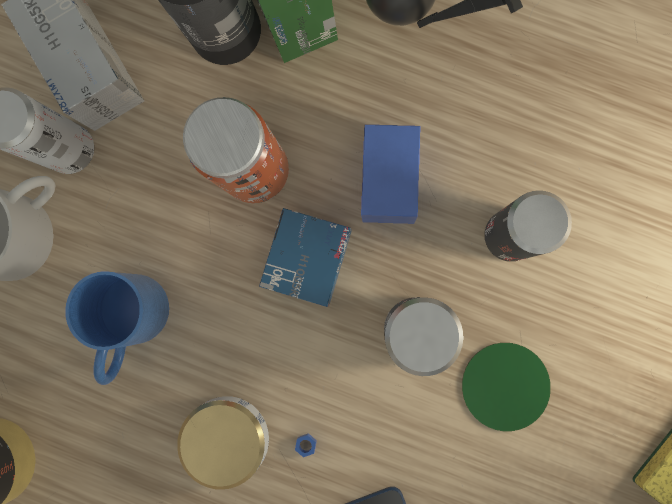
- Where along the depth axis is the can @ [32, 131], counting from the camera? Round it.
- 61 cm
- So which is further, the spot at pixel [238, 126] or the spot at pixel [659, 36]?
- the spot at pixel [659, 36]
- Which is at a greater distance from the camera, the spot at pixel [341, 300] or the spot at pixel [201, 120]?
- the spot at pixel [341, 300]
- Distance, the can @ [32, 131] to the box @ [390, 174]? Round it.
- 32 cm
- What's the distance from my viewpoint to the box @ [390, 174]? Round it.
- 65 cm
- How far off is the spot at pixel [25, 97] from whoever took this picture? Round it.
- 60 cm
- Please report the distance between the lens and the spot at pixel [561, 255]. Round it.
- 70 cm
